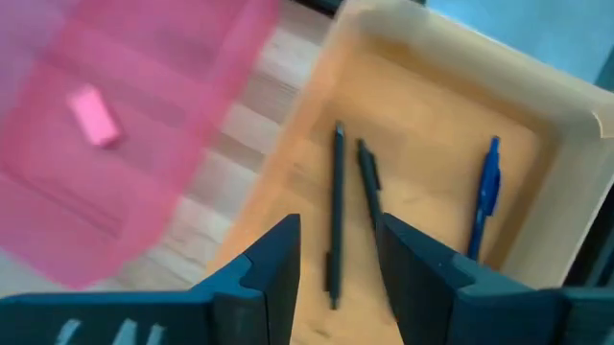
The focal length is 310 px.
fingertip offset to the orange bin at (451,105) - right by 0.101m, up by 0.019m and forward by 0.158m
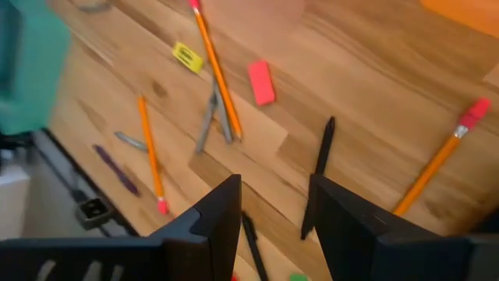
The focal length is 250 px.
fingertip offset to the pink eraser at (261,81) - left by 0.002m, up by 0.017m and forward by 0.203m
